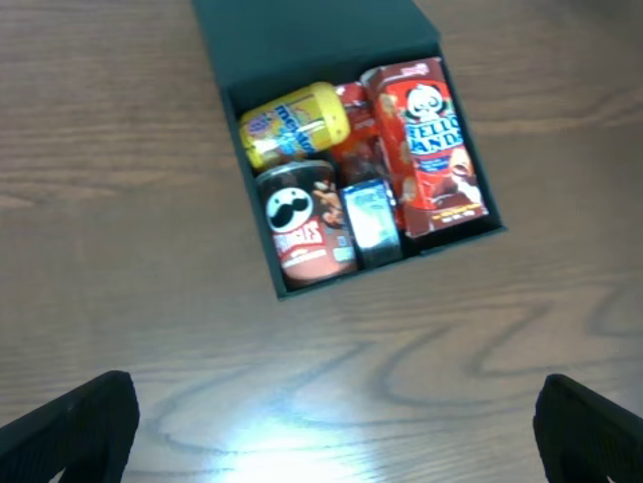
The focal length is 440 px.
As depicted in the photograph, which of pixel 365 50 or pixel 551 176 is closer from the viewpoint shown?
pixel 365 50

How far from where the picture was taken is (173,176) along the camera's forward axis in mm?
419

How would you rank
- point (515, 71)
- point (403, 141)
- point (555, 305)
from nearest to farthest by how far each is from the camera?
point (403, 141) → point (555, 305) → point (515, 71)

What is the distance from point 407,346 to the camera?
0.42 meters

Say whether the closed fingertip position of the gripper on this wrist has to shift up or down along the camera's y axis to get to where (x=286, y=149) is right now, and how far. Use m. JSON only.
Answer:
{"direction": "up", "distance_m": 0.113}

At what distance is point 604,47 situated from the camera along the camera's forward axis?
1.621ft

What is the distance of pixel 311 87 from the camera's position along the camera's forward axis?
376 mm

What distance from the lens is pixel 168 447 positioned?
0.38 m

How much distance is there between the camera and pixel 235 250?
415mm

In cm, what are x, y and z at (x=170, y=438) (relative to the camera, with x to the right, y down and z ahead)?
(-13.2, 17.3, 38.4)

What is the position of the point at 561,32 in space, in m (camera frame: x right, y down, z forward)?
(0.278, -0.240, 0.491)

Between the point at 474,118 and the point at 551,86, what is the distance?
104 millimetres

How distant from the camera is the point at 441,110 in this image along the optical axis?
1.179ft

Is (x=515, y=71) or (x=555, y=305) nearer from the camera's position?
(x=555, y=305)

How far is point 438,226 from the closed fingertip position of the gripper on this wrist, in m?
0.28

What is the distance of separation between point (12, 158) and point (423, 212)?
376mm

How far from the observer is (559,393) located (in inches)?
3.32

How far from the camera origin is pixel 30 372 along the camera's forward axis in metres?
0.38

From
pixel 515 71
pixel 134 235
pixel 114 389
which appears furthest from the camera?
pixel 515 71

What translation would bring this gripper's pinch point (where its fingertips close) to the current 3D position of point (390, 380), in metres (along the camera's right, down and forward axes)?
(0.064, 0.098, 0.316)

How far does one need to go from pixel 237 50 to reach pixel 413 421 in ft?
1.22

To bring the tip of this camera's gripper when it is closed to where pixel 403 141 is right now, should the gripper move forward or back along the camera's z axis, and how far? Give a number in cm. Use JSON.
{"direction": "forward", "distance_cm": 26.2}

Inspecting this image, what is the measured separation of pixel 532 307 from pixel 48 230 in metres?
0.47

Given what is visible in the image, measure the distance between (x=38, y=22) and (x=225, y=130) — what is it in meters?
0.21

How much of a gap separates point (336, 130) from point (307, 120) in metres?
0.03

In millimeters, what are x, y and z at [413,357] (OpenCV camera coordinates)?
(89, 112, 417)

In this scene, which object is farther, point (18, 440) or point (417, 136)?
point (417, 136)
